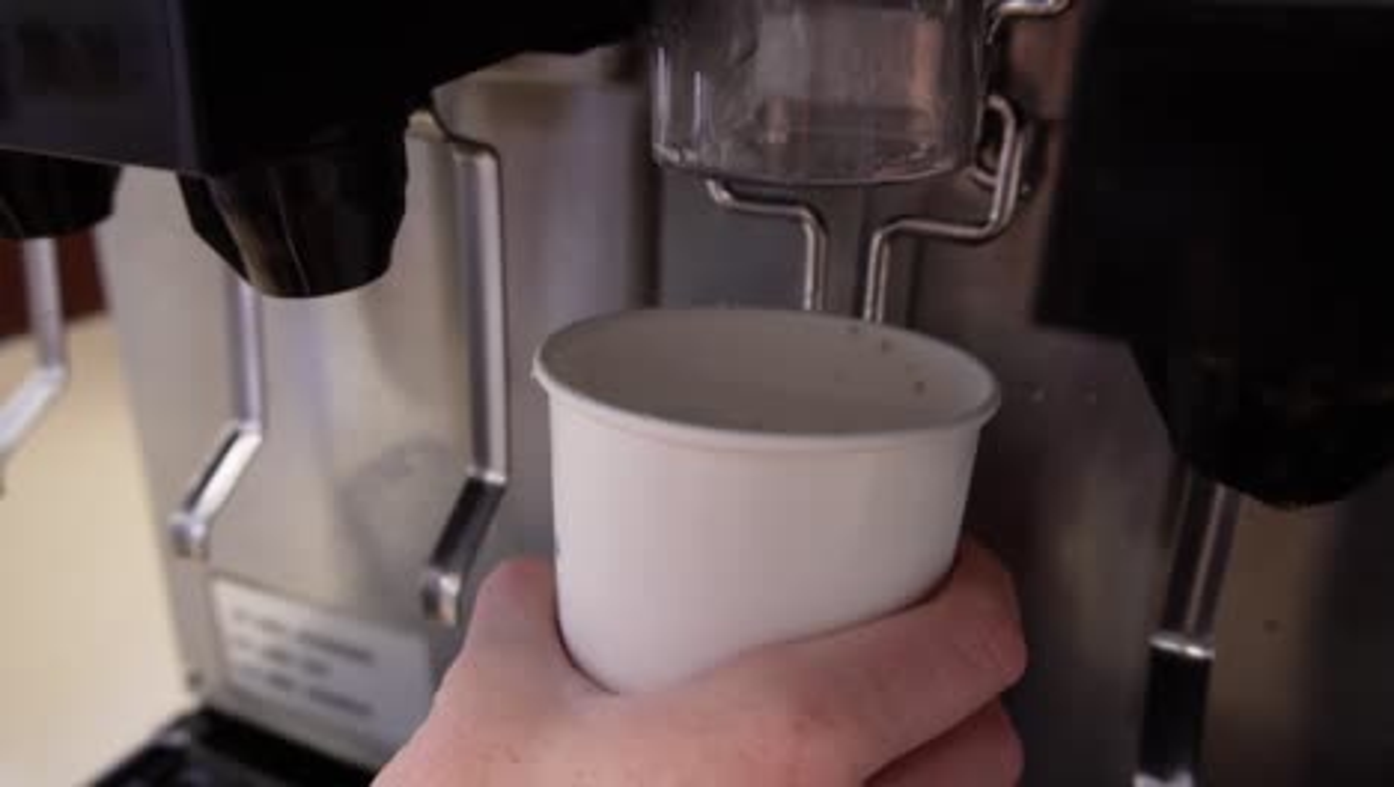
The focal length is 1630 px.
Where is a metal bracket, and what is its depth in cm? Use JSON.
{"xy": [484, 368], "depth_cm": 40.6}
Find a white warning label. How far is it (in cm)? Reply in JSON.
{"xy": [323, 663], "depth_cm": 46.9}
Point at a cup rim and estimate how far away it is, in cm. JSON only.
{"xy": [755, 439], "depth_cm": 29.1}
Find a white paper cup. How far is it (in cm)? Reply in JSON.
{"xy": [749, 478], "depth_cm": 29.5}
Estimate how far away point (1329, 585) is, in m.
0.35
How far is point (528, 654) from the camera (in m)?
0.33
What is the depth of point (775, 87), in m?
0.33
